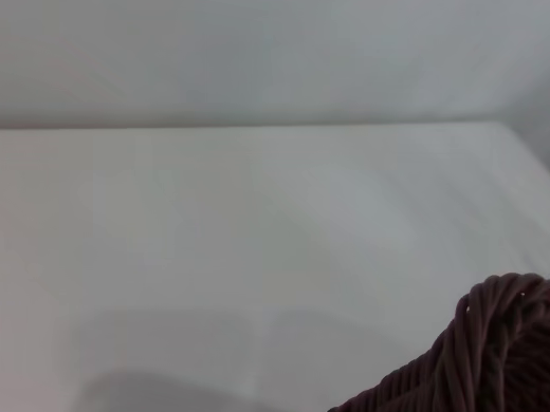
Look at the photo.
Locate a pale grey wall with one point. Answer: (262, 41)
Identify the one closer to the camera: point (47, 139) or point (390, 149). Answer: point (47, 139)
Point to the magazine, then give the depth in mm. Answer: can't see any magazine
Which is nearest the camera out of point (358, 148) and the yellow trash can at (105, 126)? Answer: no yellow trash can in view
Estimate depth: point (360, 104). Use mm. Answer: approximately 554mm
